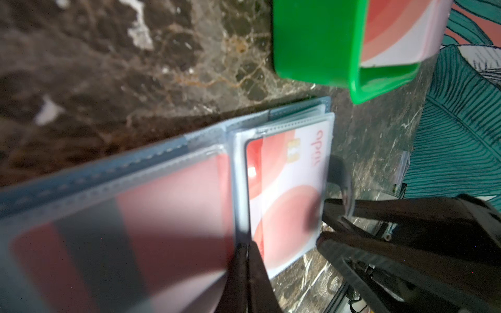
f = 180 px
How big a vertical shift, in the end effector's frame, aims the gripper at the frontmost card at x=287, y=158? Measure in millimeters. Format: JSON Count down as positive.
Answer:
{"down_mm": -47}
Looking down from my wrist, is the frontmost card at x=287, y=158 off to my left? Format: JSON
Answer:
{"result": false}
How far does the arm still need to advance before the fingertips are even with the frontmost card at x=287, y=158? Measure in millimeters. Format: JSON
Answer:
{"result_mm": 12}
